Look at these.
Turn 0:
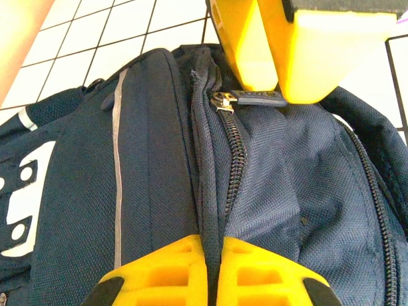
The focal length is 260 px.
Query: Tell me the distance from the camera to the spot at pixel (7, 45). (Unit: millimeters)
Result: 518
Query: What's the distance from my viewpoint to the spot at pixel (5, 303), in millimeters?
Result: 206
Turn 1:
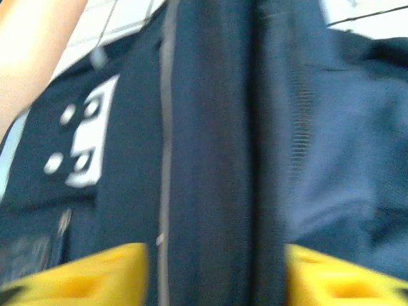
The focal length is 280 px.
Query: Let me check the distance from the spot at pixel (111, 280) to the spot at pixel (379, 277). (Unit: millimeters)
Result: 66
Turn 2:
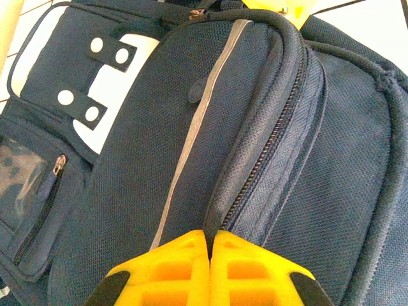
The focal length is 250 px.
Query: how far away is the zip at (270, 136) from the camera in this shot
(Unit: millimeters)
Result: 103
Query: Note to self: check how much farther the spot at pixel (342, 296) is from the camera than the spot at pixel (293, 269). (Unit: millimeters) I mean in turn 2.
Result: 34
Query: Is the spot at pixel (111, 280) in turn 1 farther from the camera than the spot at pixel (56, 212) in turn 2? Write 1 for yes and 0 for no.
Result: 0
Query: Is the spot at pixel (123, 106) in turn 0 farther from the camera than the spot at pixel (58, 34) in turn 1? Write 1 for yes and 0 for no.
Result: 0
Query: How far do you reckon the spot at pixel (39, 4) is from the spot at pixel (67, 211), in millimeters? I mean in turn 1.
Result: 476
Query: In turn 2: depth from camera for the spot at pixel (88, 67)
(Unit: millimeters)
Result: 241
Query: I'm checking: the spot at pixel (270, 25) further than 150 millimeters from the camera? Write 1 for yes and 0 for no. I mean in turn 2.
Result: 0
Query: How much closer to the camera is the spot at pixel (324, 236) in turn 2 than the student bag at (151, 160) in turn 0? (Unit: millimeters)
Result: 28
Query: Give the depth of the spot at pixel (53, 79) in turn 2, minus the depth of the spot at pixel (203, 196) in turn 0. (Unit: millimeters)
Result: 168
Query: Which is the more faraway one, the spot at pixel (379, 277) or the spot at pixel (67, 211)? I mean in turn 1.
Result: spot at pixel (67, 211)
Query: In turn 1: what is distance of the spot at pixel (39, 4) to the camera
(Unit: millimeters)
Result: 536
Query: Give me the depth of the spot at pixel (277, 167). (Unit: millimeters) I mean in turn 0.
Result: 102
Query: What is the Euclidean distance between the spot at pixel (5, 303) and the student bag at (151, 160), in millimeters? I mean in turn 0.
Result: 191
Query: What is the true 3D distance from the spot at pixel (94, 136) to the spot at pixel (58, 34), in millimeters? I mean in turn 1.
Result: 404
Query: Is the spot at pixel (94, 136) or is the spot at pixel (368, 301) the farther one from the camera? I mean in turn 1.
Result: spot at pixel (94, 136)
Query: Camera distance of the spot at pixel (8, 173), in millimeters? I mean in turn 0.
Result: 264
